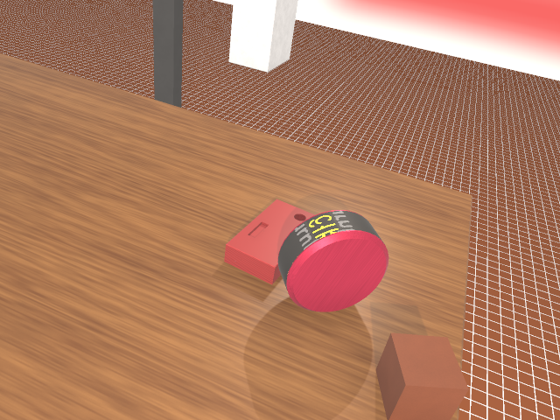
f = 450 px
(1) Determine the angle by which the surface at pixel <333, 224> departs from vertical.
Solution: approximately 77 deg
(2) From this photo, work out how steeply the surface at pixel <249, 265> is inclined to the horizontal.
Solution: approximately 90 deg
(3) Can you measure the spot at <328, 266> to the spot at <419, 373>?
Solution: approximately 9.6 cm
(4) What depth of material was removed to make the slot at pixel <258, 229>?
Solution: approximately 0.3 cm
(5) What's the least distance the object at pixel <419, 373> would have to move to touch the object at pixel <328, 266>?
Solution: approximately 5.6 cm
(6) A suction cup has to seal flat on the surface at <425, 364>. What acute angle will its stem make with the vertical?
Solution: approximately 0 deg
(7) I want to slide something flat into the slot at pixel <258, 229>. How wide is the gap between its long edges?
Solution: approximately 0.8 cm
